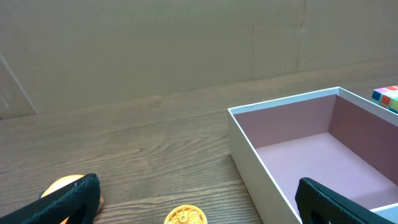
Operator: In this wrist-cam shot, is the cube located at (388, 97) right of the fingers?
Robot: Yes
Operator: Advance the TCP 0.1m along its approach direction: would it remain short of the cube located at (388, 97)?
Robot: Yes
